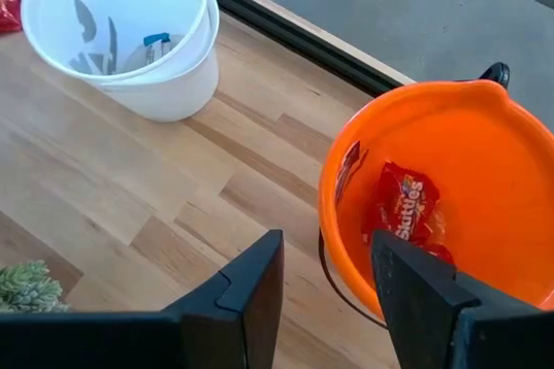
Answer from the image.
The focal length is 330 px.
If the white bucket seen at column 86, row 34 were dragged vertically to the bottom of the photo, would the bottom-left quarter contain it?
Yes.
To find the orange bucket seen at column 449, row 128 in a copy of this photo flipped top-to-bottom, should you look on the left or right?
Right.
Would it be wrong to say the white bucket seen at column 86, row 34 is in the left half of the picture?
No.
